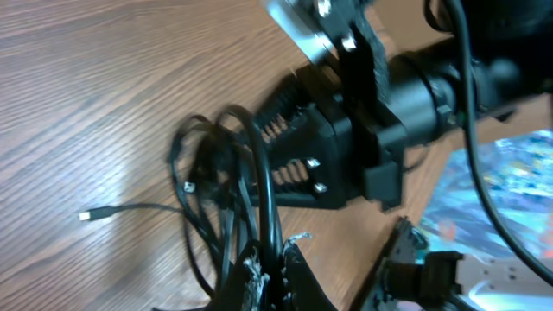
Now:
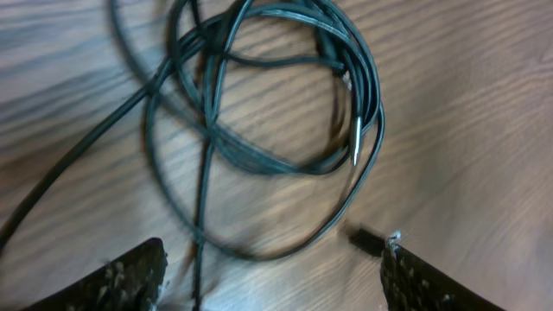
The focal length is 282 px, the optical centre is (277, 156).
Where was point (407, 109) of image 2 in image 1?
[264, 95]
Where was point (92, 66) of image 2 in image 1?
[119, 104]
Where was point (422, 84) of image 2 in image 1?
[269, 82]
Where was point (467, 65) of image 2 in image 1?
[293, 68]
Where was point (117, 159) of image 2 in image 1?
[136, 135]
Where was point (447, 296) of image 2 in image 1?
on the gripper
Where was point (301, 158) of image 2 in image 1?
[213, 125]
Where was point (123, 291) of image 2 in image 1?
on the gripper
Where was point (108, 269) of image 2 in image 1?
on the gripper
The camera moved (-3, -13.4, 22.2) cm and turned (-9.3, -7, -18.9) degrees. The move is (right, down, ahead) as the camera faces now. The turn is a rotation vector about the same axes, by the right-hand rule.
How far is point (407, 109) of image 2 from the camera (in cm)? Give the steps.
Match in image 1: (264, 95)
Lens distortion: small
Without the rotation = (264, 95) rotated by (9.3, 7, 18.9) degrees = (328, 50)
Parallax in x = 328 - 407 = -79 px
Pixels from centre = 328 - 277 = 51 px
Depth = (focal length × move right - pixels from centre × move ahead) / parallax = (282 × (-3) - 51 × 22.2) / (-79) = (-846 - 1132.2) / (-79) = -1978.2 / (-79) = 25.0 cm
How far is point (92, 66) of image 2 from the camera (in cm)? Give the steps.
Match in image 1: (119, 104)
Lens distortion: small
Without the rotation = (119, 104) rotated by (9.3, 7, 18.9) degrees = (186, 16)
Parallax in x = 186 - 92 = 94 px
Pixels from centre = 186 - 277 = -91 px
Depth = (focal length × move right - pixels from centre × move ahead) / parallax = (282 × (-3) - (-91) × 22.2) / 94 = (-846 - (-2020.2)) / 94 = 1174.2 / 94 = 12.5 cm
